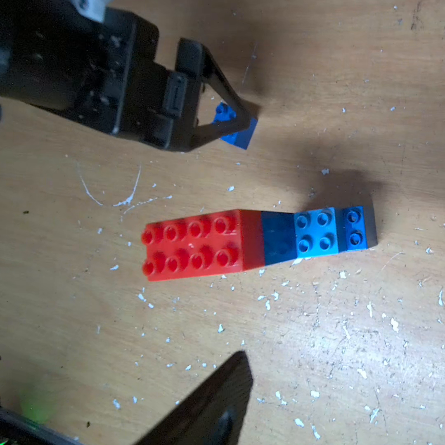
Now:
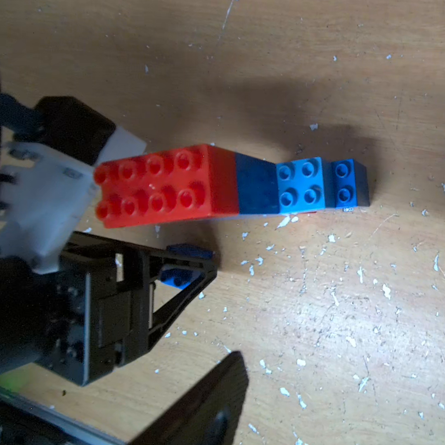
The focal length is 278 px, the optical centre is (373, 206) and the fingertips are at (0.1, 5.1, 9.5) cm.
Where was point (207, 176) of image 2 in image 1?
[239, 237]
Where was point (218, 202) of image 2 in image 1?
[247, 258]
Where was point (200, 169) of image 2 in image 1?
[234, 231]
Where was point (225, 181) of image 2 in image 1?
[254, 239]
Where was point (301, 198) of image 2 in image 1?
[316, 244]
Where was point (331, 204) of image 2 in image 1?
[343, 248]
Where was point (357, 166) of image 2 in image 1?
[366, 212]
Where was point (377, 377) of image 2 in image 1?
[387, 408]
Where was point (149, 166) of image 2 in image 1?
[189, 229]
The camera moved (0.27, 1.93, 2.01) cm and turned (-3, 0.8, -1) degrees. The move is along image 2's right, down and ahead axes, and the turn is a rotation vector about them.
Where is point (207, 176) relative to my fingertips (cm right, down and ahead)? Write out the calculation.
Same point in image 1: (239, 237)
Lens distortion: small, but non-square pixels can throw off triangulation
Estimated depth ~ 12.8 cm
Right of the camera = (x - centre x) * depth / focal length = (207 - 373) * 12.8 / 278 = -7.6 cm
Down from the camera = (y - centre y) * depth / focal length = (176 - 206) * 12.8 / 278 = -1.4 cm
Offset = (right, down, depth) - fingertips = (-7.6, -1.4, 12.8) - (0.1, 5.1, 9.5) = (-7.7, -6.5, 3.3) cm
Between the fingers? no
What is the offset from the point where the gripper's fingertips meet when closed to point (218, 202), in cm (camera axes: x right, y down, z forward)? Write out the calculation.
Same point in image 1: (247, 258)
Lens distortion: small, but non-square pixels can throw off triangulation
Estimated depth ~ 13.1 cm
Right of the camera = (x - centre x) * depth / focal length = (218 - 373) * 13.1 / 278 = -7.3 cm
Down from the camera = (y - centre y) * depth / focal length = (202 - 206) * 13.1 / 278 = -0.2 cm
Offset = (right, down, depth) - fingertips = (-7.3, -0.2, 13.1) - (0.1, 5.1, 9.5) = (-7.4, -5.3, 3.6) cm
Between the fingers? no
